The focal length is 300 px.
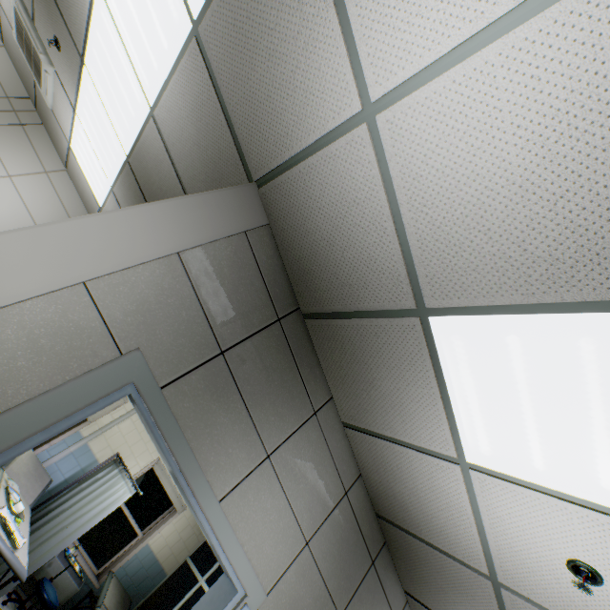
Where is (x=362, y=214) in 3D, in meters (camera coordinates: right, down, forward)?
(0.31, -0.48, 1.63)

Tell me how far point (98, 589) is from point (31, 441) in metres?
6.64

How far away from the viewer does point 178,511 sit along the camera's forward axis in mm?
6367

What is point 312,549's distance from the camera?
91.5 inches

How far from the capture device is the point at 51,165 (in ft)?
17.6

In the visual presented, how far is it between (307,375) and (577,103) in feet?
6.65

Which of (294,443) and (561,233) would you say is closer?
(561,233)

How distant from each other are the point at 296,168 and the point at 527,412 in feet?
5.76

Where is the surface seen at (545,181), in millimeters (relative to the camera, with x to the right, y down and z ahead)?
(841, -431, 1065)

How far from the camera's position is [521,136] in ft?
3.48

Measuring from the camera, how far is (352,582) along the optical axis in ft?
8.50

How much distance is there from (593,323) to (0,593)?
6059mm

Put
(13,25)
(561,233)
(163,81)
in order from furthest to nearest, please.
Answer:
(13,25) → (163,81) → (561,233)

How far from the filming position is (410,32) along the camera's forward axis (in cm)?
116

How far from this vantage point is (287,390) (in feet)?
7.37

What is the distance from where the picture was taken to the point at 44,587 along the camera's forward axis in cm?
392

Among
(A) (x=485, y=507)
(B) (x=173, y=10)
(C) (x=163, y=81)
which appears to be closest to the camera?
(A) (x=485, y=507)

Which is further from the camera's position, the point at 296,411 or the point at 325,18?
the point at 296,411

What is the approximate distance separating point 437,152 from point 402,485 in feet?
7.57

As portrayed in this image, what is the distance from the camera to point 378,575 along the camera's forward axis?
2.83 metres

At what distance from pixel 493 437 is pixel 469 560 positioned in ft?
4.10

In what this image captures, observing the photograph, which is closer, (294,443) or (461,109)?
(461,109)

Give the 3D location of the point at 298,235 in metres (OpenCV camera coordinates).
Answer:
(-0.04, -0.46, 2.03)
